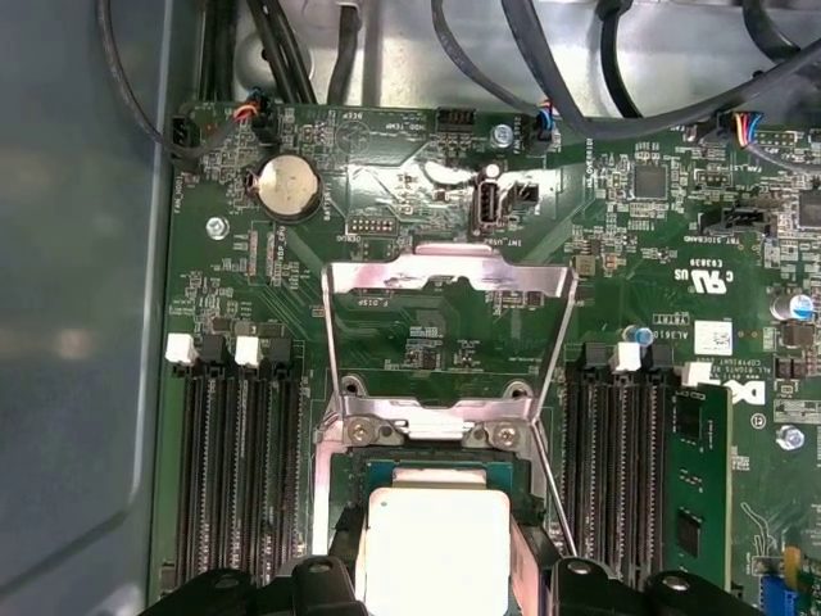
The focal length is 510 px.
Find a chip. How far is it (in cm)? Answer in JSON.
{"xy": [651, 176], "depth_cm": 17.4}
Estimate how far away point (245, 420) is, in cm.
16.4
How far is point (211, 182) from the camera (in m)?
0.17
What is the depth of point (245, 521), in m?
0.16
